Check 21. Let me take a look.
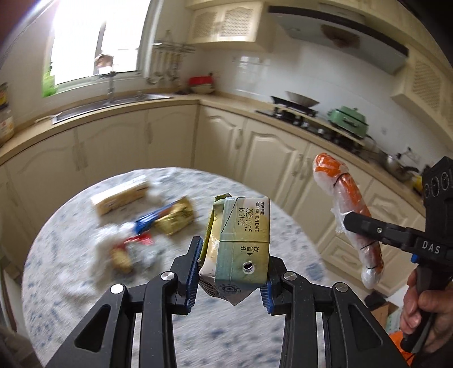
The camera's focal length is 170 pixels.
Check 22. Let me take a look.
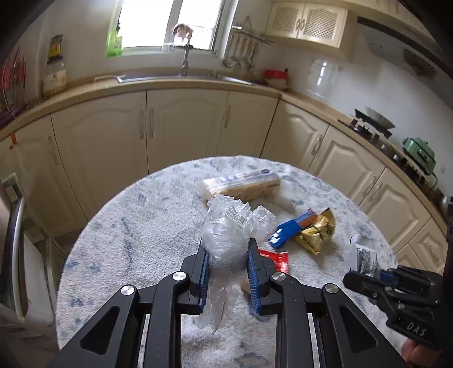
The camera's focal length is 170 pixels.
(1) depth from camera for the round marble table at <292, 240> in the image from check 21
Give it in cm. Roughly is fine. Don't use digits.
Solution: thirty-eight centimetres
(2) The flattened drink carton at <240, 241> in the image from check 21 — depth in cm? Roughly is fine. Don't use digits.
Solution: nine centimetres
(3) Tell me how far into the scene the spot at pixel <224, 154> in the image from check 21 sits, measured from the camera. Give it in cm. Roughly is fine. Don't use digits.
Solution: one hundred thirty-five centimetres
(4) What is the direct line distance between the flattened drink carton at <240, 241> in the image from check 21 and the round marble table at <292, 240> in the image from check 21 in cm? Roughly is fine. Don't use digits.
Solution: thirty-two centimetres
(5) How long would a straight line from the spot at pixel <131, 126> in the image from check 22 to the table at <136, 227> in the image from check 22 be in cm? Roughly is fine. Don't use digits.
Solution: sixty-eight centimetres
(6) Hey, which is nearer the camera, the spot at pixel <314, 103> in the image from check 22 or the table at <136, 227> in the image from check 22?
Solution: the table at <136, 227> in the image from check 22
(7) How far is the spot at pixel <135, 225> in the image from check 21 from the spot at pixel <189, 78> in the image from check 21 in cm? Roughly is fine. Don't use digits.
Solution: one hundred eighty-seven centimetres
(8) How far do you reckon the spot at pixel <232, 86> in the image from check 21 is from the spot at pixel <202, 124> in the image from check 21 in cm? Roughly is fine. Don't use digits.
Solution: sixty-six centimetres
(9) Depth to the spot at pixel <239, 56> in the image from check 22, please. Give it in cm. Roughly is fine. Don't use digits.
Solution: one hundred twenty-four centimetres
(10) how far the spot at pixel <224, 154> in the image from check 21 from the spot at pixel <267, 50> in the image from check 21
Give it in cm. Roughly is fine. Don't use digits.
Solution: one hundred five centimetres
